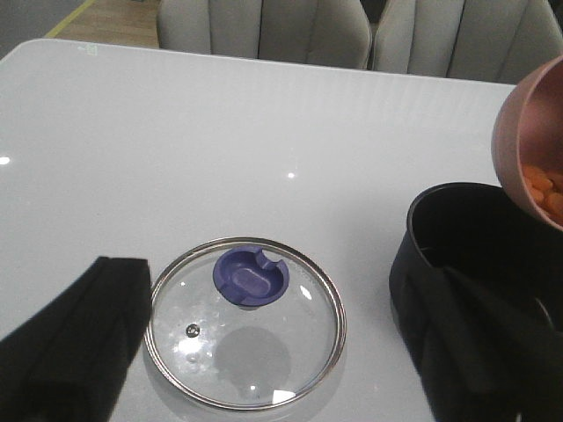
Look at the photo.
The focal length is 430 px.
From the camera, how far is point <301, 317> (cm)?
38.7 centimeters
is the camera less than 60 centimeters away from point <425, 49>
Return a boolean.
False
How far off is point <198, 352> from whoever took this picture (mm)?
351 millimeters
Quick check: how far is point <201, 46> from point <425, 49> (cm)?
56.0 centimeters
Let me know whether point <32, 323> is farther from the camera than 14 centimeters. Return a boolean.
False
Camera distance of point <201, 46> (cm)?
102.6 centimeters
